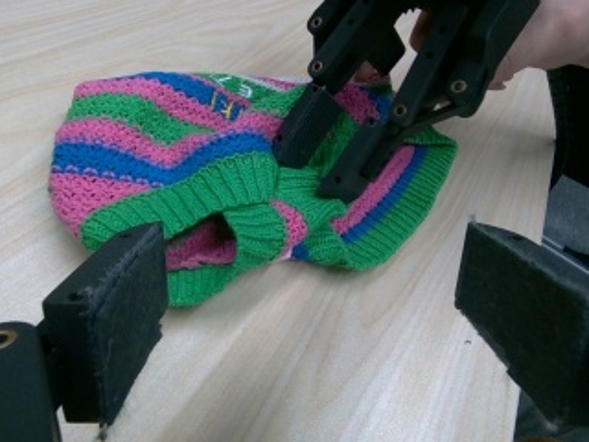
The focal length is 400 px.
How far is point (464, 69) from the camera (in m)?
0.15
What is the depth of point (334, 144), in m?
0.20
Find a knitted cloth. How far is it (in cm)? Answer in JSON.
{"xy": [162, 153], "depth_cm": 17.3}
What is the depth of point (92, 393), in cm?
6.4
